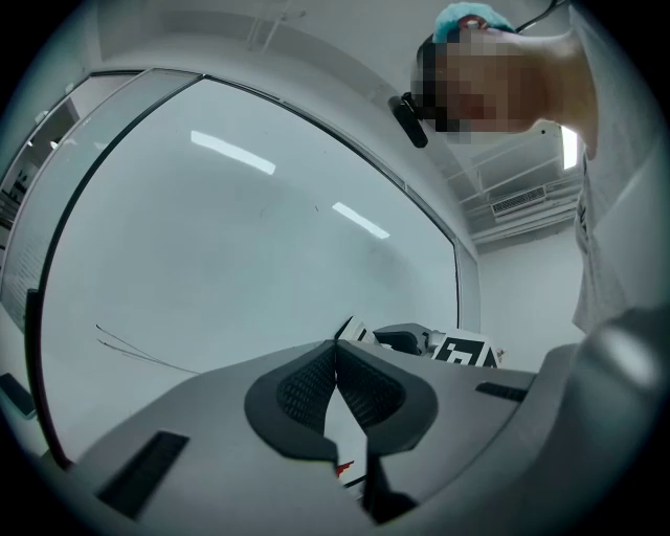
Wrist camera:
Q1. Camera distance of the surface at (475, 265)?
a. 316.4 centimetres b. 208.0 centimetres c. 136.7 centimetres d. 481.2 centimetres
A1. b

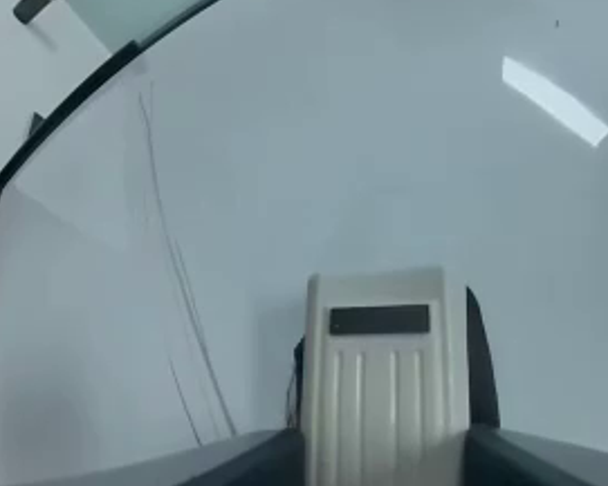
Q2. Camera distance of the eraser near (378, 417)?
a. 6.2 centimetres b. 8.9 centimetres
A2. b

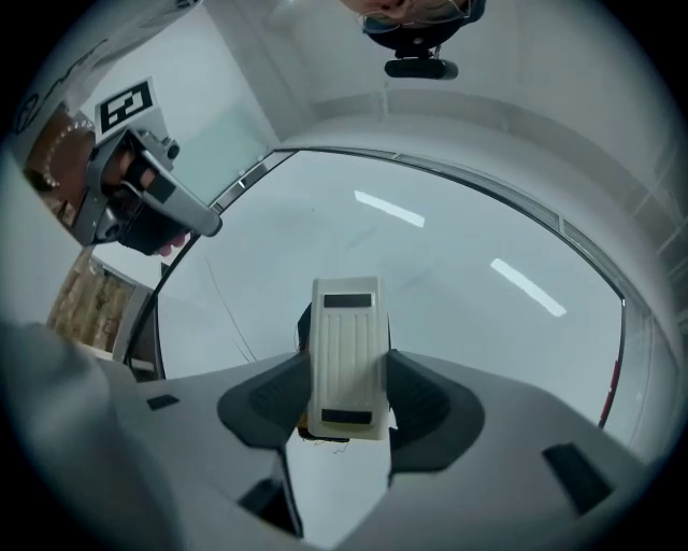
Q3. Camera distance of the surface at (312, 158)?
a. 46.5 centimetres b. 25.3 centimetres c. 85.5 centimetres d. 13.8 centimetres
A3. a

